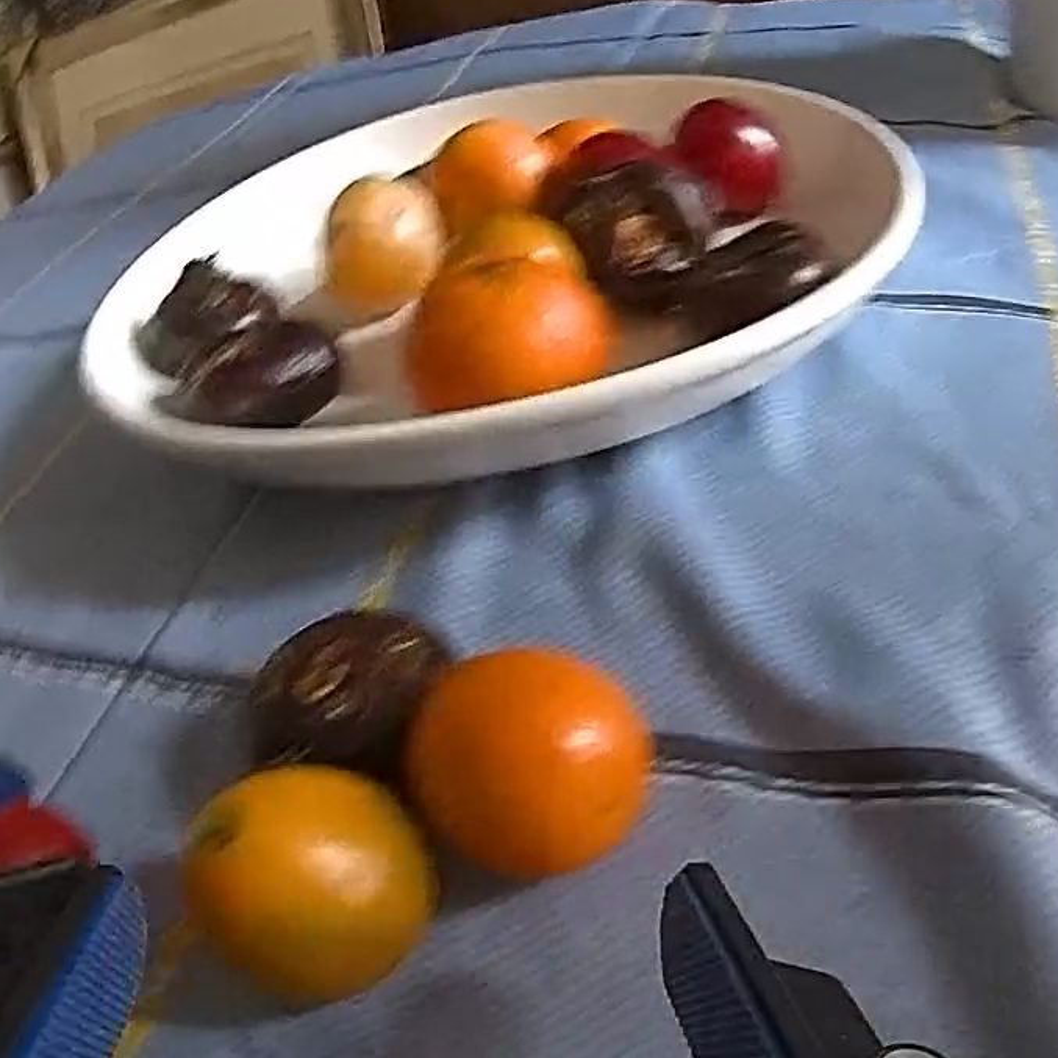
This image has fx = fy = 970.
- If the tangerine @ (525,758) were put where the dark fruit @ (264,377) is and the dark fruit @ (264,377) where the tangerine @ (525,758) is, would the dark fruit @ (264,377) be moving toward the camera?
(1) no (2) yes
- 2
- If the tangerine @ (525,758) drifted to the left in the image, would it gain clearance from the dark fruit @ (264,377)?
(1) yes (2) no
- 2
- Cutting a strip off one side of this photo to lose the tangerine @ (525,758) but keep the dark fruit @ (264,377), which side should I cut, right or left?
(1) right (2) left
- 1
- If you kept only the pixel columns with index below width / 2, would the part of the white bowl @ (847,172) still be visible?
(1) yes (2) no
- 2
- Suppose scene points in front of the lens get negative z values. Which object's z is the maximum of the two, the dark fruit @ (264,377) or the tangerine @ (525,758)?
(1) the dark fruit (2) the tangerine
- 2
